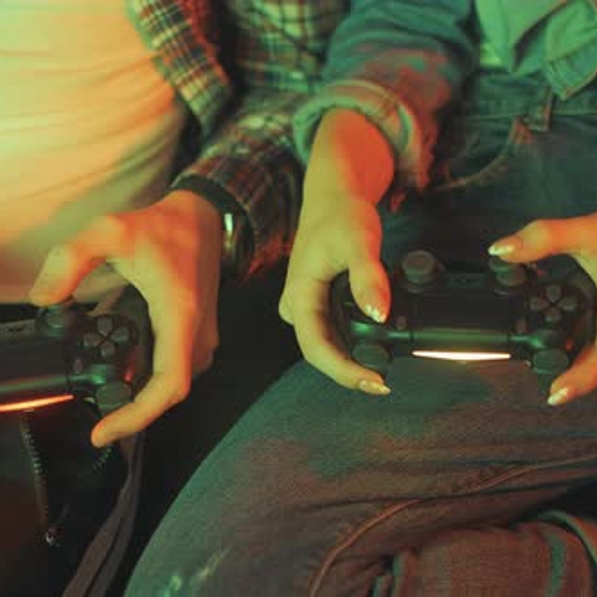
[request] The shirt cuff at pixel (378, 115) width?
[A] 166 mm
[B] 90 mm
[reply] B
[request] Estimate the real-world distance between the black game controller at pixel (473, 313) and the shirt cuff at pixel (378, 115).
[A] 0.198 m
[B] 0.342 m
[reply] A
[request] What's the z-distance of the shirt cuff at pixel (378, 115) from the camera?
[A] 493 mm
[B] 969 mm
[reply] B
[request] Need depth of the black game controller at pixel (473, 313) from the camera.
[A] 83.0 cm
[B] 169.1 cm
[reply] A
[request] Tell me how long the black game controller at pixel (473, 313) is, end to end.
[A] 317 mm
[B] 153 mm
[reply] B
